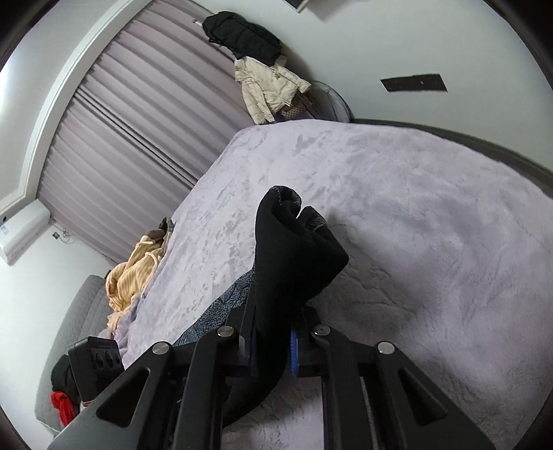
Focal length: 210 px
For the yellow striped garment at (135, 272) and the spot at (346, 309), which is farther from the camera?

the yellow striped garment at (135, 272)

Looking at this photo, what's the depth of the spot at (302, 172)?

~0.311 m

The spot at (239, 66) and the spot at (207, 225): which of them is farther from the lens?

the spot at (239, 66)

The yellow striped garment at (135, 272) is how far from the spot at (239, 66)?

~1.720 m

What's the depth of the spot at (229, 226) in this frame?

~0.395 m

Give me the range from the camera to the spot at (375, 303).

~0.123 m

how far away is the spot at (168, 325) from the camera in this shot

~0.393 m

